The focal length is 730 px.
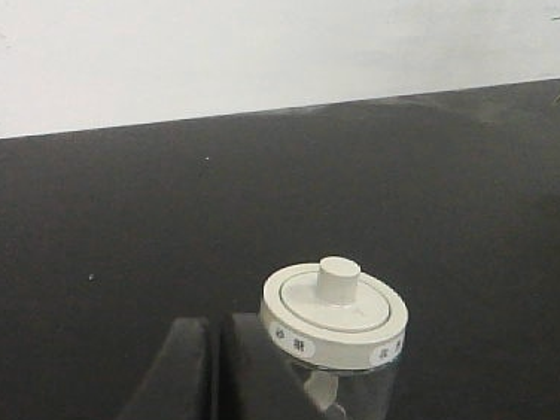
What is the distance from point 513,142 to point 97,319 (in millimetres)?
687

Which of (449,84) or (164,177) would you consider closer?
(164,177)

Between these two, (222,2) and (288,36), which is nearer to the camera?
(222,2)

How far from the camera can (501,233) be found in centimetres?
72.8

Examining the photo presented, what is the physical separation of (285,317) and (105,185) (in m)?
0.374

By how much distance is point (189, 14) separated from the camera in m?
0.862

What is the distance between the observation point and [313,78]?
3.393ft

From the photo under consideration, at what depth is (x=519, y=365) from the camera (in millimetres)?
525

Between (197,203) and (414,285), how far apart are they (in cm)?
21.7

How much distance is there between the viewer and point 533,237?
0.727 m

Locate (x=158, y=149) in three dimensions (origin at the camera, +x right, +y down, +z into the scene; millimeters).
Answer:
(-135, -67, 806)

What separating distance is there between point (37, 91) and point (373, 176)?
38.1 centimetres

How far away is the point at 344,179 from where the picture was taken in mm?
799

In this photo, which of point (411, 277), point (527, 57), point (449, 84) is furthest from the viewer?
point (527, 57)

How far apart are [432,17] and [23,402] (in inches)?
35.83

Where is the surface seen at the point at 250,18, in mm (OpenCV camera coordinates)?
(-37, -243, 921)

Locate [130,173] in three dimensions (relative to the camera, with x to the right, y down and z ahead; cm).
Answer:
(-15.3, -3.7, 73.8)

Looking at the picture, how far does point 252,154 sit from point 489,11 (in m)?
0.582

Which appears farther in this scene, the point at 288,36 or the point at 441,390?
the point at 288,36

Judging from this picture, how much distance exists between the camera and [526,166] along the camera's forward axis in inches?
36.16

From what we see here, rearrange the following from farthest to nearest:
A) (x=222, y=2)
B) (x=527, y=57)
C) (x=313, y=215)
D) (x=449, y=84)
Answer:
1. (x=527, y=57)
2. (x=449, y=84)
3. (x=222, y=2)
4. (x=313, y=215)

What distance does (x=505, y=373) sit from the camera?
1.689 feet

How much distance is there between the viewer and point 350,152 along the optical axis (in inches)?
34.80
